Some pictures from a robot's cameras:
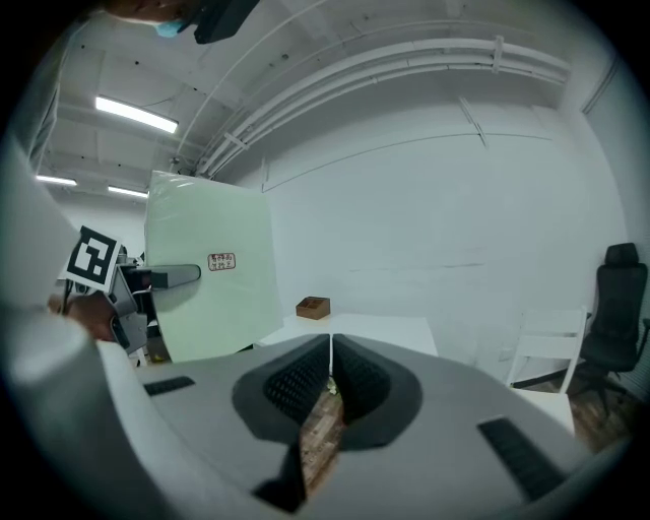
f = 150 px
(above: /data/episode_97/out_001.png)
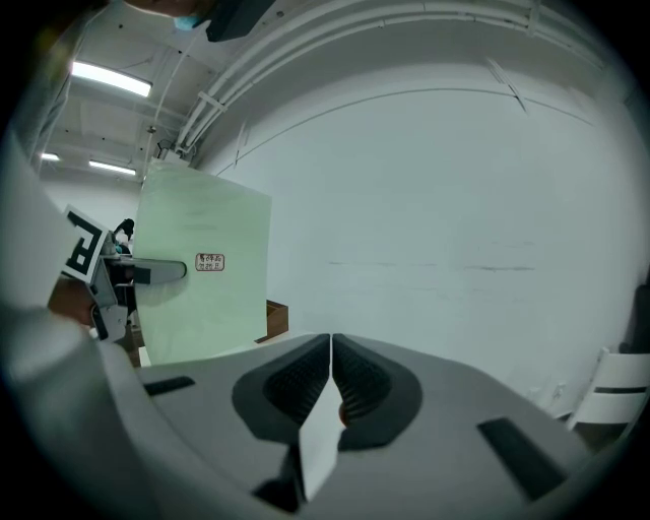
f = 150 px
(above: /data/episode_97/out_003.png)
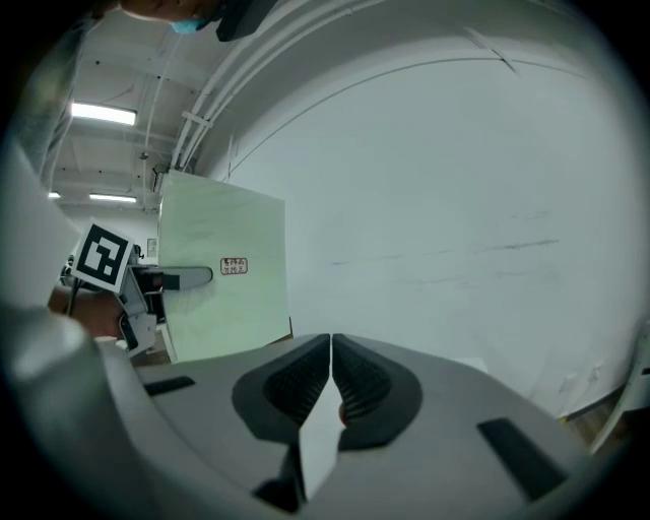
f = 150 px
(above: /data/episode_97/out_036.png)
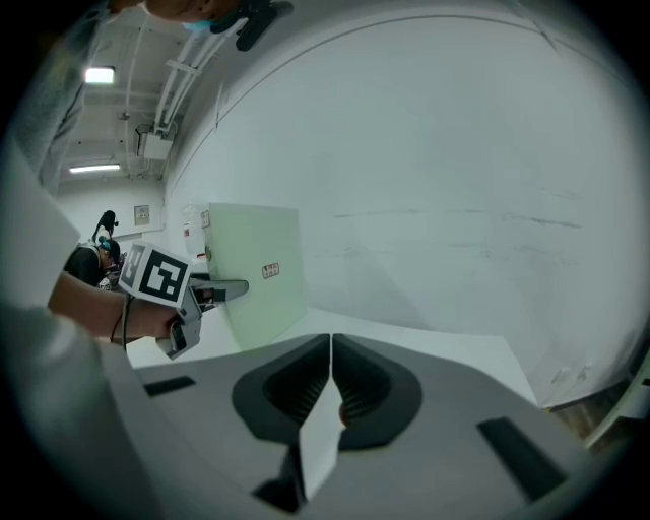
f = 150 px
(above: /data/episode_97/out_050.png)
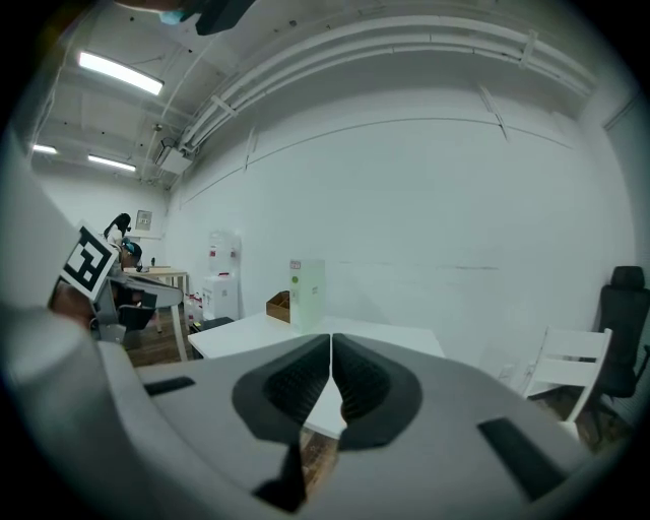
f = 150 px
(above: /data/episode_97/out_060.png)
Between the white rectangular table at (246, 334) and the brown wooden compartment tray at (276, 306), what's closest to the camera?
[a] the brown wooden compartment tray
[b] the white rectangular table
b
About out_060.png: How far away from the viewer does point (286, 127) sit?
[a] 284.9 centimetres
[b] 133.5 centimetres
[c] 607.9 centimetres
b
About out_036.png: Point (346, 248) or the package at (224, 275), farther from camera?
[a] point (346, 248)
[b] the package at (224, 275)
a
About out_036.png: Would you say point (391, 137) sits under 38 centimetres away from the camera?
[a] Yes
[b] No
b
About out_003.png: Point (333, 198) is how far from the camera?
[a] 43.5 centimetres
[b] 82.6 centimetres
b
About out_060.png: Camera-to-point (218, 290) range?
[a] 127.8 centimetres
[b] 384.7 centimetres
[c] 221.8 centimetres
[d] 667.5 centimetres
a
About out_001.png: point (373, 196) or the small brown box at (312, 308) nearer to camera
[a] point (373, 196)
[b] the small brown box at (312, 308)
b
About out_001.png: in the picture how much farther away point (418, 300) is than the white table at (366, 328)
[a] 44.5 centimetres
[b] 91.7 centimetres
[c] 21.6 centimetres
c
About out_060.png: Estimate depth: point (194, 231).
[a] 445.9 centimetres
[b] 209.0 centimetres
b
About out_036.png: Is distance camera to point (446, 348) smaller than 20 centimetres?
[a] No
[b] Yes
a
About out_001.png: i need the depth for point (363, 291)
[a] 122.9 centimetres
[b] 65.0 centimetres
a
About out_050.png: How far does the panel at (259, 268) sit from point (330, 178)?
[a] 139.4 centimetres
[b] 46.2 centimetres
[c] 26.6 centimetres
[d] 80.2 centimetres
b
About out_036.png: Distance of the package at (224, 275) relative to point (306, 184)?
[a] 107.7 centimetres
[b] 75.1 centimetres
b
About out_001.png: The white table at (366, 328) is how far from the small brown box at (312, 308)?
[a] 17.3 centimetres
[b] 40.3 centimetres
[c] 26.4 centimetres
b
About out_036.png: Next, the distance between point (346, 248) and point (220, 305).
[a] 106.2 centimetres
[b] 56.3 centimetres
b
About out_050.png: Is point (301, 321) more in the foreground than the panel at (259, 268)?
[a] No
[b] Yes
a
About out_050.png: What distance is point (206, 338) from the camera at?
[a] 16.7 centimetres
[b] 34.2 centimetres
b
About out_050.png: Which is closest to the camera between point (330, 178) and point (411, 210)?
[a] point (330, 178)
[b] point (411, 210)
b
